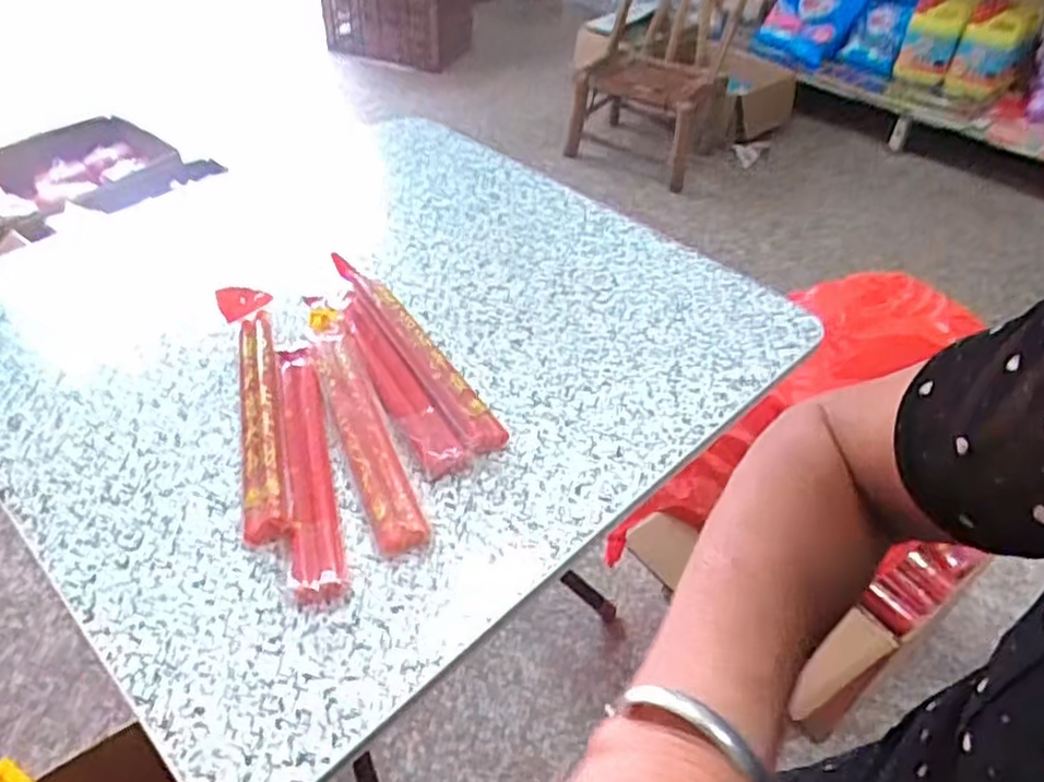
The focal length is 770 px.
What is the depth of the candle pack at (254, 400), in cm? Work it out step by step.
Endpoints: (243, 288), (265, 544)
Real size ~ 21.6 cm
Apparent size = sqrt((265 - 243)**2 + (544 - 288)**2) = 257 px
Distance = focal length * real size / apparent size = 770 * 21.6 / 257 = 64.7 cm
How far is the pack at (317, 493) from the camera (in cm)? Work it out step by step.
Endpoints: (307, 351), (320, 605)
Real size ~ 20.3 cm
Apparent size = sqrt((320 - 307)**2 + (605 - 351)**2) = 254 px
Distance = focal length * real size / apparent size = 770 * 20.3 / 254 = 61.5 cm
